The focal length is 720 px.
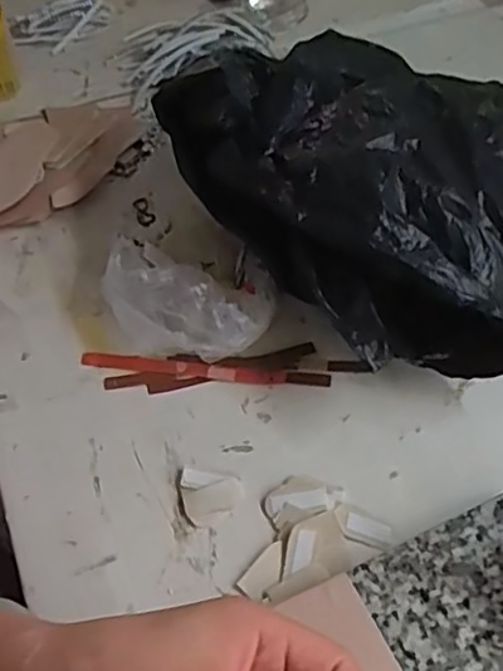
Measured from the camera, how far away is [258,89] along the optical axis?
50.5 cm

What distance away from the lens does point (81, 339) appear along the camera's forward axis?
54.1 centimetres

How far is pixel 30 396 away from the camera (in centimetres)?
50.5

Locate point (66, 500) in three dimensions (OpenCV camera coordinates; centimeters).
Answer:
(-11.6, 10.4, 44.9)

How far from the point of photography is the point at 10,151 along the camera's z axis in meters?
0.666

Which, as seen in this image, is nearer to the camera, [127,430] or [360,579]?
[360,579]

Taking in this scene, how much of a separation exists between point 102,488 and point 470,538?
0.225 m

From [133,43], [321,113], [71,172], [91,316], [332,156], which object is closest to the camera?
[332,156]

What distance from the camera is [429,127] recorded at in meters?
0.451

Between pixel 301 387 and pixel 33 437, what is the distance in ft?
0.604

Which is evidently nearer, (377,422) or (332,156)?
(332,156)

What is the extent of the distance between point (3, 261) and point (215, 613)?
40.6 cm

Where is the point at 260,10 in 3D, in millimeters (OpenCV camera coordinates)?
(11, -365, 815)

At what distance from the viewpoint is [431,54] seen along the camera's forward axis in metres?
0.751

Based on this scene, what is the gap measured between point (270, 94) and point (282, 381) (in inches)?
7.70

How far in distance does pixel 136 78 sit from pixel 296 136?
331 mm

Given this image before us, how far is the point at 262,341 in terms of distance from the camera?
52.4 centimetres

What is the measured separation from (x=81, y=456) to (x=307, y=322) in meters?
0.183

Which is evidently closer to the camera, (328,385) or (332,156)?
(332,156)

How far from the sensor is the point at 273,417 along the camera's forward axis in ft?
1.582

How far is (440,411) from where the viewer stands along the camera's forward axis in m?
0.475

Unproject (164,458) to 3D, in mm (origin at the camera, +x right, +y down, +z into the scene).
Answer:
(-57, 80, 465)

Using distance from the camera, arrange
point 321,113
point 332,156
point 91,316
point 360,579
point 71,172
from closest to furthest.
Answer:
1. point 360,579
2. point 332,156
3. point 321,113
4. point 91,316
5. point 71,172
